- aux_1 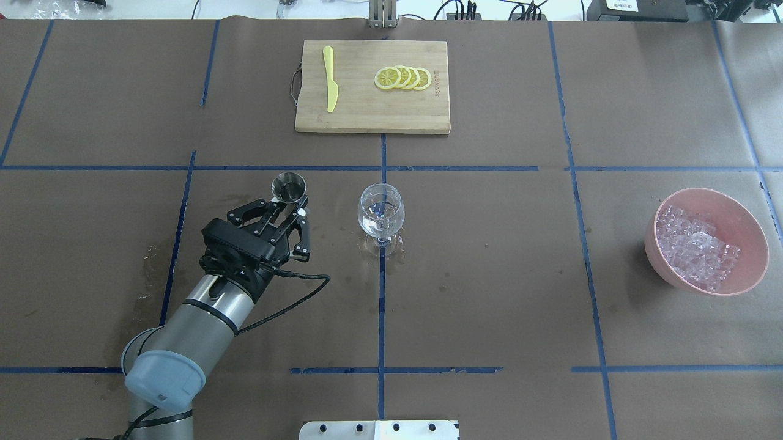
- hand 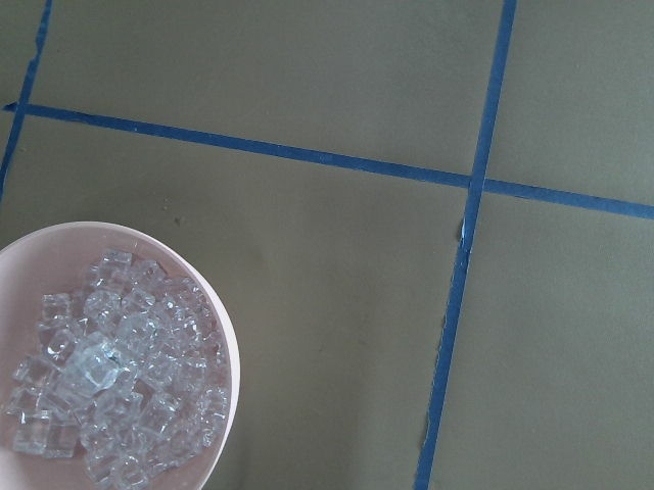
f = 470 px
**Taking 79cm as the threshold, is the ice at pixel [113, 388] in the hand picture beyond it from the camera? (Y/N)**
N

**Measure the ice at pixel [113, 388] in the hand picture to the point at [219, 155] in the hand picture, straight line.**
roughly 19.8cm

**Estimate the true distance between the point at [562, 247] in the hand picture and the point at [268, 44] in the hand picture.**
roughly 29.1cm

